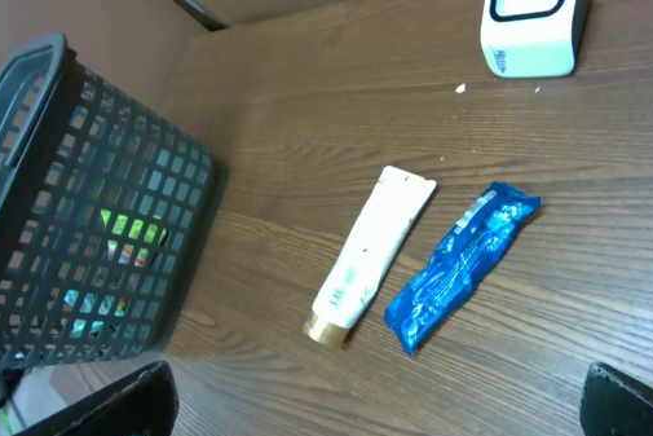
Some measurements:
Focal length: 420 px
> From the wrist camera's view, toward which side should the gold cap at pixel (326, 334) be moved to get in line with the gripper?
[A] left [B] right
[B]
> Which side should the gripper move toward to increase its distance from the white tube?
[A] left [B] right
[A]
> To place the gold cap at pixel (326, 334) at the white tube, would a person move it down or up in the picture?
[A] up [B] down
[A]
> If we drive the gripper forward 0.9 metres, do the fingertips go past the point where they'd be even with the white tube?
[A] No [B] Yes
[B]
